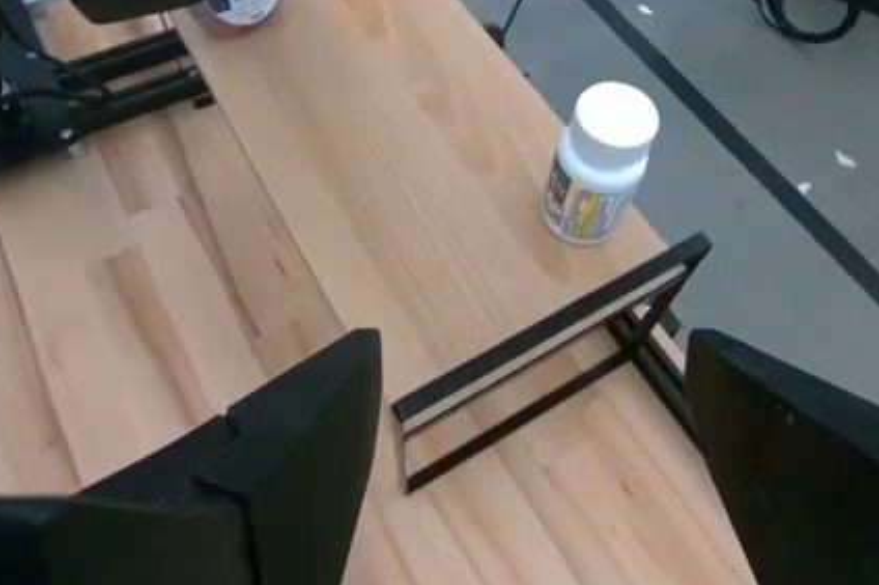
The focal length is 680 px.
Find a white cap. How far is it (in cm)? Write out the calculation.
Location: (614, 123)
Edge pixels: (571, 123), (658, 123)
Size in pixels = 658 − 571 = 87 px
Physical size ≈ 4.5 cm
Distance = focal length × physical size ÷ size in pixels = 680 × 4.5 ÷ 87 = 35.2 cm
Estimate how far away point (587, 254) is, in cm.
41.2
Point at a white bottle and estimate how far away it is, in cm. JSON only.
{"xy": [600, 162], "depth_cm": 35.1}
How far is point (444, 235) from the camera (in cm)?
41.0
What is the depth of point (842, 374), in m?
1.48
